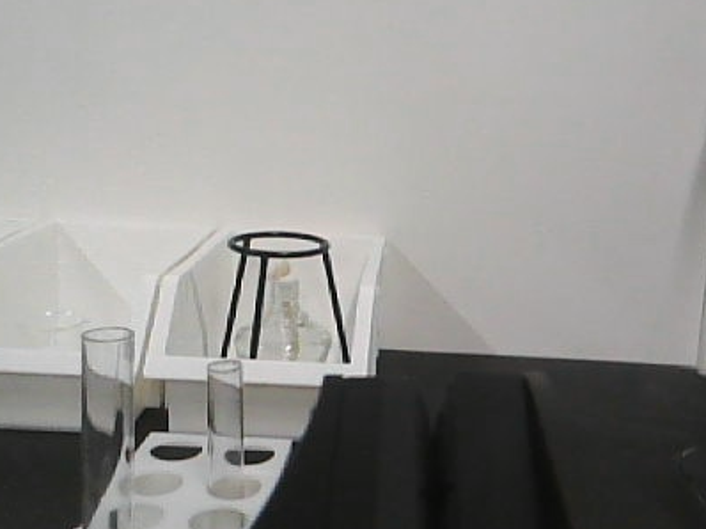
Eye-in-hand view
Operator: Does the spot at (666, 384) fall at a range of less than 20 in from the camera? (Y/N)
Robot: N
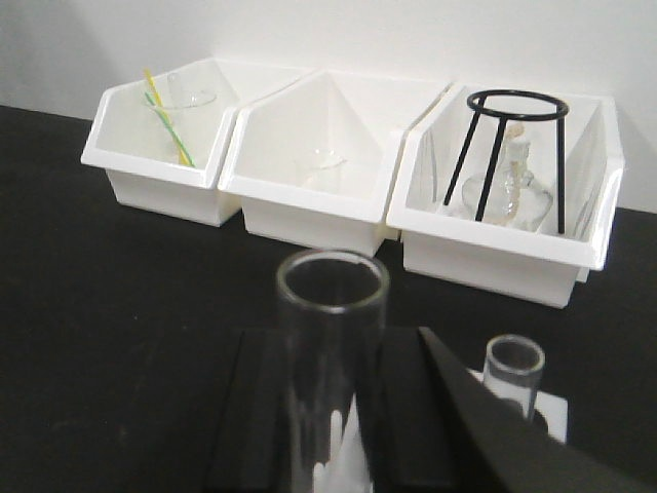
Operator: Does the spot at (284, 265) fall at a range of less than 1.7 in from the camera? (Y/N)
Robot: N
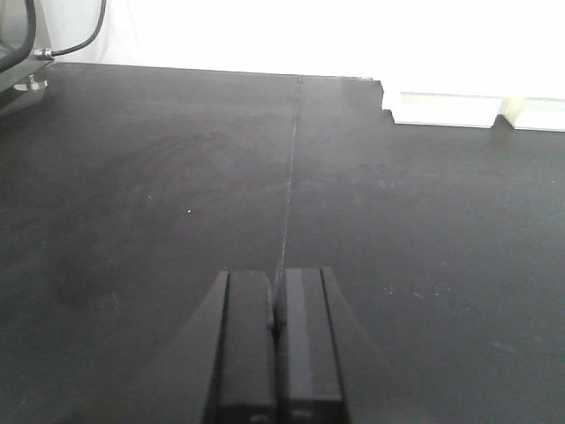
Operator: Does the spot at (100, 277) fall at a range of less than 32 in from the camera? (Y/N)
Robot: Y
